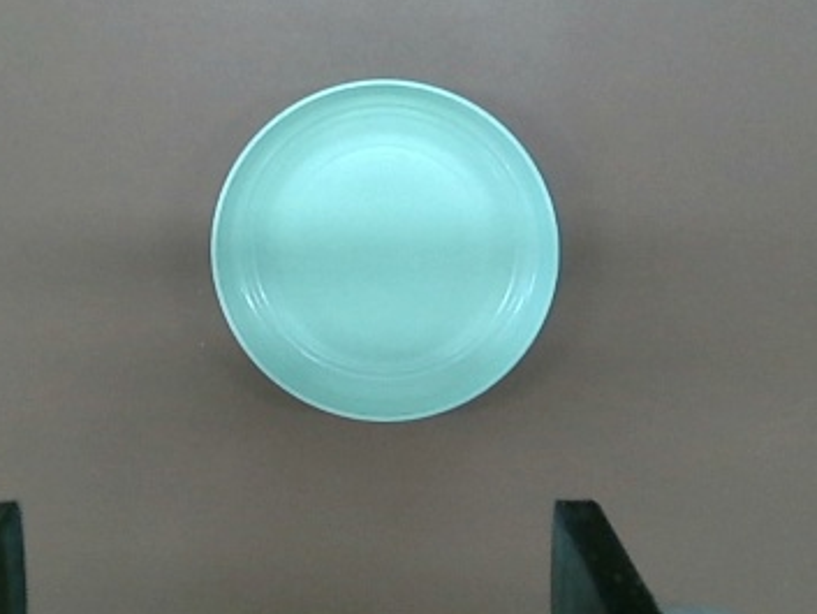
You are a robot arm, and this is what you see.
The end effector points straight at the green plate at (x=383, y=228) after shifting 3 cm right and 0 cm up.
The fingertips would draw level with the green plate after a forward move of 37 cm.
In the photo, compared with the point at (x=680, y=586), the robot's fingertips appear higher.
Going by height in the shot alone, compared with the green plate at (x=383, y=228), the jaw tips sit lower.
